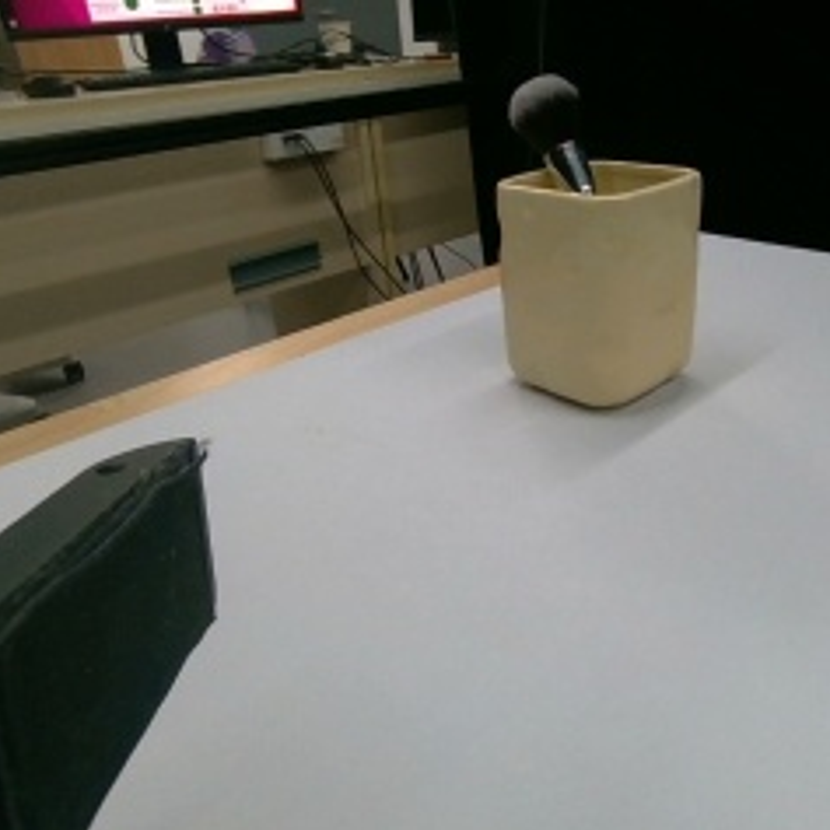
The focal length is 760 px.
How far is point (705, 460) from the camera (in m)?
0.344
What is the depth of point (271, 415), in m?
0.421
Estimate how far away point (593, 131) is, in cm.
136.4
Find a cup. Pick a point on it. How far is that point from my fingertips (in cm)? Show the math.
Where the fingertips would meet: pixel (552, 470), depth ≈ 11.4 cm
Cup: pixel (604, 285), depth ≈ 35.6 cm
Forward = object depth − fingertip depth = 35.6 − 11.4 = 24.2 cm
Right of the fingertips ≈ 4.5 cm
Down from the fingertips ≈ -7.1 cm
Straight-line distance = √(forward² + right² + down²) = √(24.2² + 4.5² + (-7.1)²) = 25.6 cm
